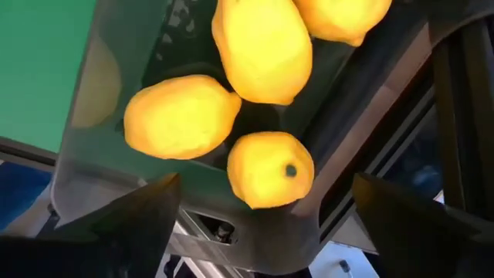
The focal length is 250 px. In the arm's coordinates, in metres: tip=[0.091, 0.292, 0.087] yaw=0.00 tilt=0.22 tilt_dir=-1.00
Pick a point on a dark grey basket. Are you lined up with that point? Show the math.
Dark grey basket: at (93, 139)
Where the gripper would land: (247, 104)
Offset right in the picture ≈ -0.111 m
Offset up in the picture ≈ -0.021 m
Picture right, in the arm's axes = (cos(yaw), sin(yaw)) = (cos(0.00), sin(0.00)) = (1.000, 0.000)
Picture up, in the arm's axes = (-sin(yaw), cos(yaw)) = (0.000, 1.000)
Move = offset right × picture right + offset up × picture up = -0.111 × (1.000, 0.000) + (-0.021) × (0.000, 1.000) = (-0.111, -0.021) m
New position = tip + move = (0.091, 0.292) + (-0.111, -0.021) = (-0.020, 0.271) m
Distance to move = √((-0.111)² + (-0.021)²) = 0.113 m
Lined up (within 0.02 m)? 0.113 ≥ 0.02, so no
